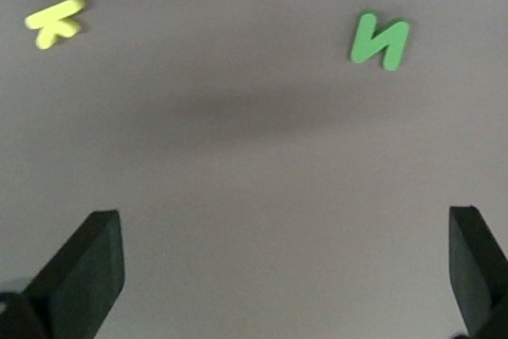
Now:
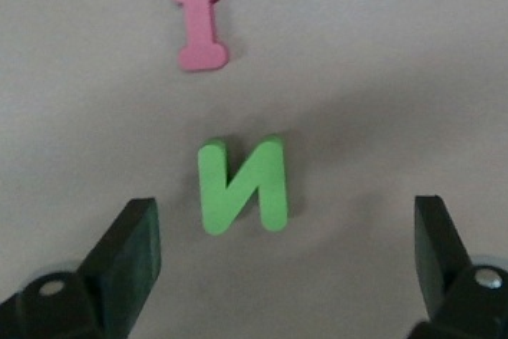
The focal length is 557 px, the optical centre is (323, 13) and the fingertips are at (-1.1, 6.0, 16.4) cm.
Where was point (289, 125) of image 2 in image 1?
[414, 17]
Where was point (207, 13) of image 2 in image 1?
out of view
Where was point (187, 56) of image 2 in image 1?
out of view
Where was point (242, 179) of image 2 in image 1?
[381, 37]
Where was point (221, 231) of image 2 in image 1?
[360, 62]
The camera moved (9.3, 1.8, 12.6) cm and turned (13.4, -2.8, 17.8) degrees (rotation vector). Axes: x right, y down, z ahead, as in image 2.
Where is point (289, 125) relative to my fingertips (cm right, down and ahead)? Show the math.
In image 1: (414, 17)
Lens distortion: small
Without the rotation = (414, 17) rotated by (-13.4, 2.8, -17.8) degrees = (462, 115)
Shift in x = 462 − 289 = 173 px
Pixels from centre = 462 − 323 = 139 px
Depth = (focal length × move right − pixels from centre × move ahead) ÷ shift = (557 × 9.3 − 139 × 12.6) ÷ 173 = (5180.1 − 1751.4) ÷ 173 = 3428.7 ÷ 173 = 19.8 cm
Right of the camera = (x − centre x) × depth ÷ focal length = (289 − 323) × 19.8 ÷ 557 = -1.2 cm
Down from the camera = (y − centre y) × depth ÷ focal length = (125 − 13) × 19.8 ÷ 557 = 4.0 cm
Offset = (right, down, depth) − fingertips = (-1.2, 4.0, 19.8) − (-1.1, 6.0, 16.4) = (-0.1, -2.0, 3.4) cm
If I closed now, would that point be between the fingertips? no
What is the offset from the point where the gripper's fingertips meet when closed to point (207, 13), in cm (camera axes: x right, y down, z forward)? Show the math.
In image 1: out of view, so can't triangulate
Depth ≈ 19.1 cm
Right of the camera = (x − centre x) × depth ÷ focal length = (207 − 323) × 19.1 ÷ 557 = -4.0 cm
Down from the camera = (y − centre y) × depth ÷ focal length = (13 − 13) × 19.1 ÷ 557 = 0.0 cm
Offset = (right, down, depth) − fingertips = (-4.0, 0.0, 19.1) − (-1.1, 6.0, 16.4) = (-2.9, -6.0, 2.7) cm
If I closed now, would that point be between the fingertips? no
